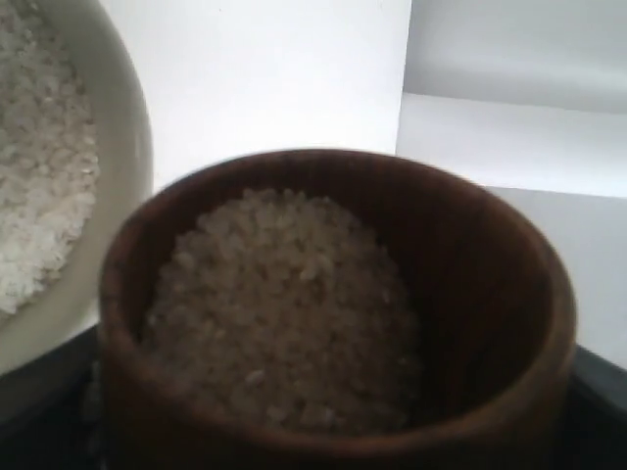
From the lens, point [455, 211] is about 101mm away.
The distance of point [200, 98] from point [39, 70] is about 116mm.
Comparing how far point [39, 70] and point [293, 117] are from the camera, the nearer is point [39, 70].
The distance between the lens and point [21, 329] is 134mm.
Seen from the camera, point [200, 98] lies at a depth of 238mm.
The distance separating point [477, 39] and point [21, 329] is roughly 459mm.
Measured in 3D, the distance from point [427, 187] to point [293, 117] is 217mm.
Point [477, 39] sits 470mm from the camera.
